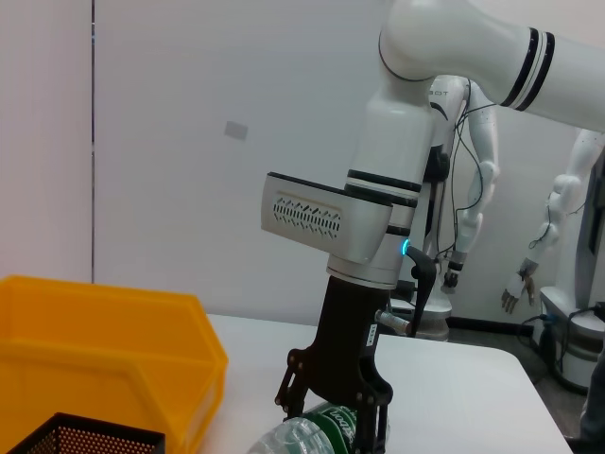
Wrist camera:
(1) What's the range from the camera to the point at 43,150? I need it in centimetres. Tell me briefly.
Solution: From the lens, the point at 43,150 is about 69.4 centimetres away.
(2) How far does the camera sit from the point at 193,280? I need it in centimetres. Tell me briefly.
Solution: Along the camera's viewing axis, the point at 193,280 is 82.7 centimetres out.
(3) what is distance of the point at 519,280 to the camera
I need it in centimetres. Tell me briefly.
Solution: The depth of the point at 519,280 is 240.5 centimetres.
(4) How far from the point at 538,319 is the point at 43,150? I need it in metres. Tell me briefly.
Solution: As the crow flies, the point at 43,150 to the point at 538,319 is 2.615 metres.
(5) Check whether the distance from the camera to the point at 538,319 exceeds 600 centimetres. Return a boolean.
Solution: false
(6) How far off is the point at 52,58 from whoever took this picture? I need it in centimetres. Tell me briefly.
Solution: The distance between the lens and the point at 52,58 is 68.9 centimetres.
